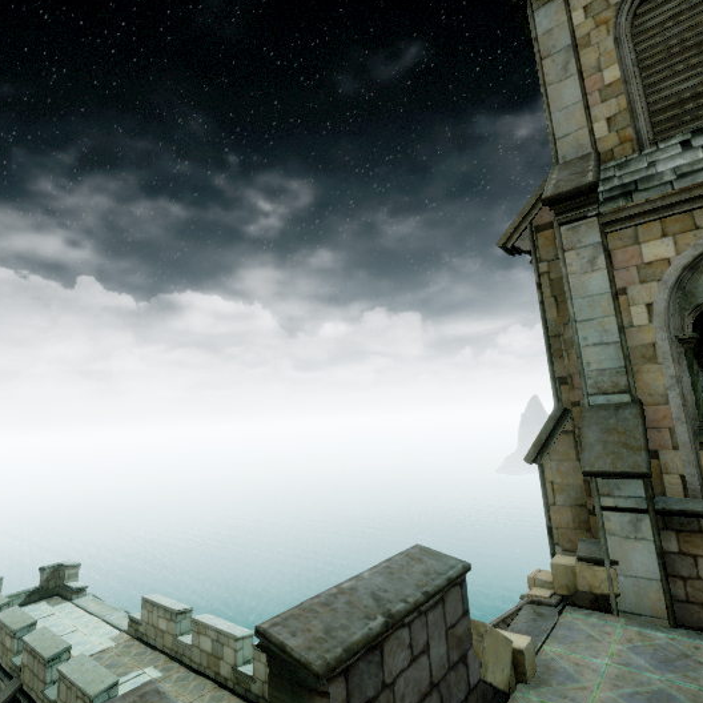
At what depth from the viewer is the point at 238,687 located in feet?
39.5

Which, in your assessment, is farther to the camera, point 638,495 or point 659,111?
point 659,111

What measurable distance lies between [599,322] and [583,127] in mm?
4407

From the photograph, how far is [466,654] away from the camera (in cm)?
444

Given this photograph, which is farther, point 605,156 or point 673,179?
point 605,156

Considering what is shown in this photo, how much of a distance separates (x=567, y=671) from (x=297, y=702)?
4.18 m

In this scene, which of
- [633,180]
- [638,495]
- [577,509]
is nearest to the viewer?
[638,495]

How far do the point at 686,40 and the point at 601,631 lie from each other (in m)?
10.5

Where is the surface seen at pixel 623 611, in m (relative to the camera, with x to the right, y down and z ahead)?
(4.19, 3.99, 6.76)

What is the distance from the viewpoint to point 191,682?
501 inches

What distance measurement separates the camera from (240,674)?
474 inches

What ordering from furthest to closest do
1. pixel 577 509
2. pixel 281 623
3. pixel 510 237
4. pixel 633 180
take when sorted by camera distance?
pixel 510 237 > pixel 577 509 > pixel 633 180 > pixel 281 623

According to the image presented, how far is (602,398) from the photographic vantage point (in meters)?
7.55

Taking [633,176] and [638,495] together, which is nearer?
[638,495]

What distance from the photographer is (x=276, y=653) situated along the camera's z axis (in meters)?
3.18

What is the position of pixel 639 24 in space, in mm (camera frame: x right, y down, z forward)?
(5846, -6659, 8424)

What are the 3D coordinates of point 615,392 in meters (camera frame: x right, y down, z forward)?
(4.56, 0.68, 7.43)

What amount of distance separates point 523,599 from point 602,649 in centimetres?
198

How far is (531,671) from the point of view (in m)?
5.27

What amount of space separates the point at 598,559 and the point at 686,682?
1920mm

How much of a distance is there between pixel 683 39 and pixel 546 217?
12.7 ft

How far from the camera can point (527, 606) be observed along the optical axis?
7309mm

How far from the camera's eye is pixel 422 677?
3.79 metres
